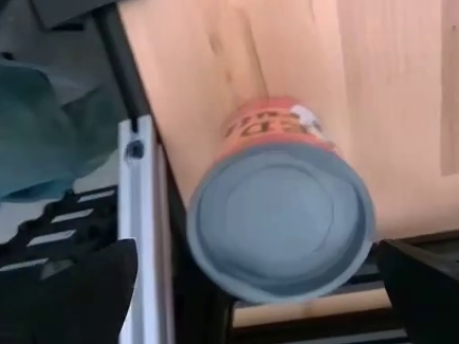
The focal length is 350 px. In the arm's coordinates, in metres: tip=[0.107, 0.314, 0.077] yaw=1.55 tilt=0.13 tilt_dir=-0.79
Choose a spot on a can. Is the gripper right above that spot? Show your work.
Can: pixel (282, 225)
Where the gripper would land: (263, 242)
Offset right in the image ≈ 0.006 m
Offset up in the image ≈ 0.007 m
Image right, in the arm's axes = (cos(yaw), sin(yaw)) = (cos(1.55), sin(1.55)) = (0.021, 1.000)
Image up, in the arm's axes = (-sin(yaw), cos(yaw)) = (-1.000, 0.021)
Move = offset right × image right + offset up × image up = 0.006 × (0.021, 1.000) + 0.007 × (-1.000, 0.021) = (-0.007, 0.006) m
New position = tip + move = (0.107, 0.314) + (-0.007, 0.006) = (0.100, 0.320) m
Distance to move = √((-0.007)² + 0.006²) = 0.009 m
Lined up (within 0.02 m)? 0.009 < 0.02, so yes
